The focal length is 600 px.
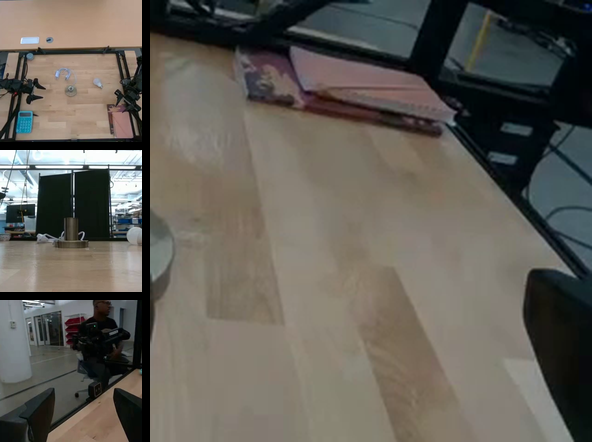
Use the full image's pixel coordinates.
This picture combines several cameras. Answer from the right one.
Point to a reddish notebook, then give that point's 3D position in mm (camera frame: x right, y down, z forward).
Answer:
[339,84], at (-35, -147, 637)

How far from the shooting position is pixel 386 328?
1.168 ft

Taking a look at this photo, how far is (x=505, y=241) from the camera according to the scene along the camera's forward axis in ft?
1.63

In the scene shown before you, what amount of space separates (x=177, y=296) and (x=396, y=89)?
437 mm

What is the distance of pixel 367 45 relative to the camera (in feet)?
2.70

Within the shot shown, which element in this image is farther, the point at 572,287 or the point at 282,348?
the point at 282,348

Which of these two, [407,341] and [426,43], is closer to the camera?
[407,341]

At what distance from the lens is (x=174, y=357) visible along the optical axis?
28.1 cm

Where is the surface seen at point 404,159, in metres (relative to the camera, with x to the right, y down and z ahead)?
(0.028, -0.057, 0.562)

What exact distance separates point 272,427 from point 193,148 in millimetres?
247

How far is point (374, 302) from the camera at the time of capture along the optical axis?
1.220 ft

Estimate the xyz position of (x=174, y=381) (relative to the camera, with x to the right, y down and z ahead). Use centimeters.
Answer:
(-9.1, 7.4, 27.1)

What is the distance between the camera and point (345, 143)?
55.0 centimetres

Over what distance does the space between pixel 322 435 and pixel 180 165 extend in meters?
0.23

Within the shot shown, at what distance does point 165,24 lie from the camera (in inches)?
25.29

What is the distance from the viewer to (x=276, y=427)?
272 millimetres

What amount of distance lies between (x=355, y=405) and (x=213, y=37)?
504mm

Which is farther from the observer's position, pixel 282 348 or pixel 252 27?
pixel 252 27
